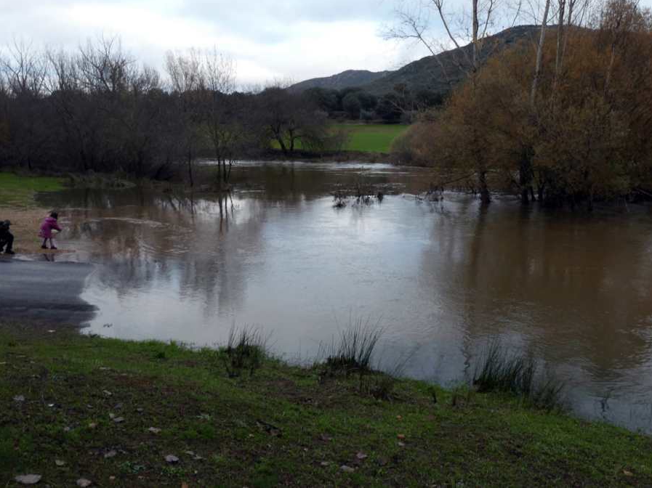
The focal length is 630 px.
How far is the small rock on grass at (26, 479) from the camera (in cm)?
462.5
